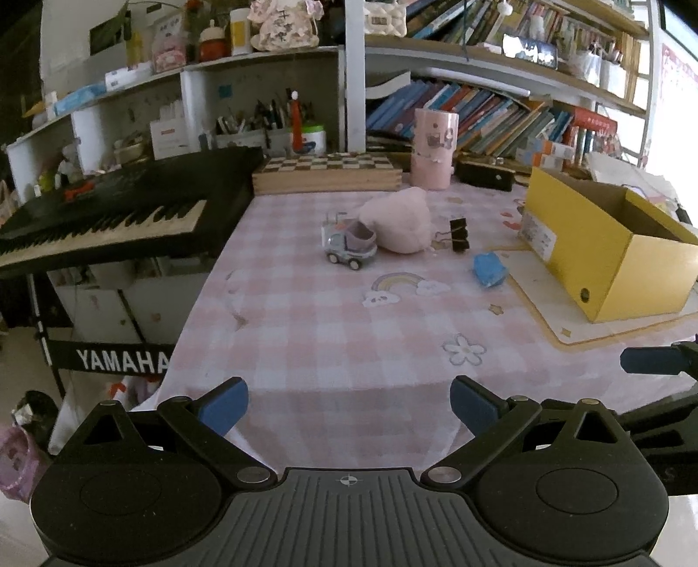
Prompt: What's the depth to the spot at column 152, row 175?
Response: 24.2 inches.

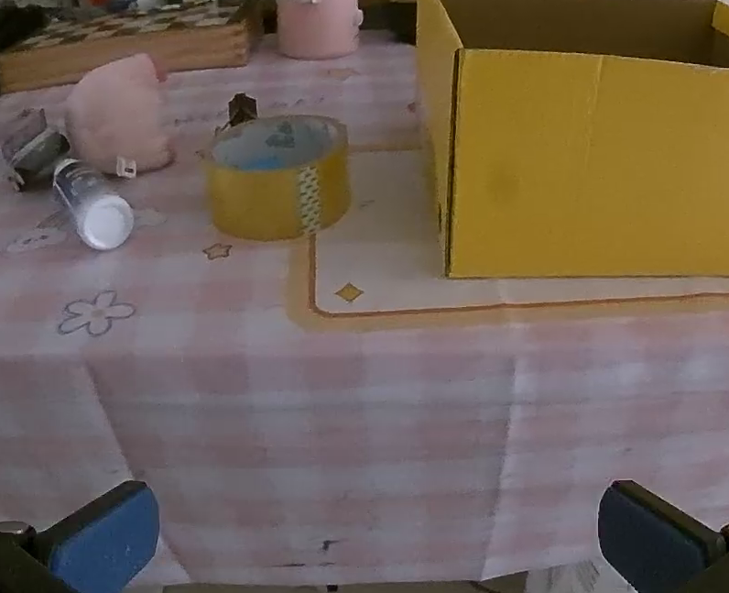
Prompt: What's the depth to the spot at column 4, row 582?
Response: 2.8 inches.

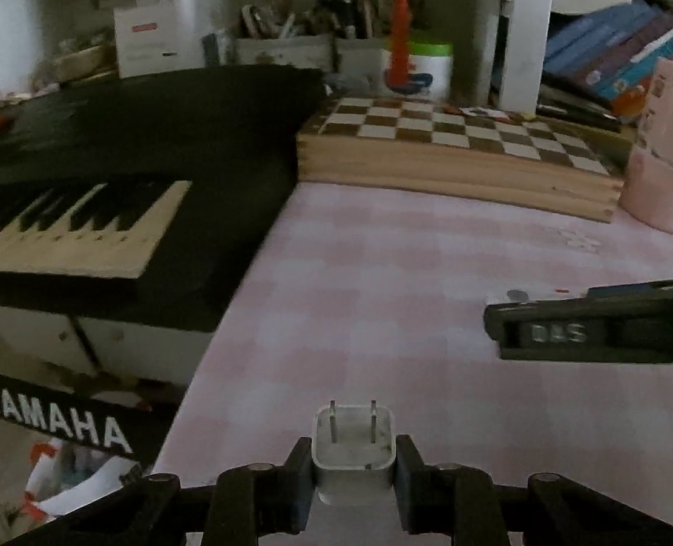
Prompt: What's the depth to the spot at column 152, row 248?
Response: 11.7 inches.

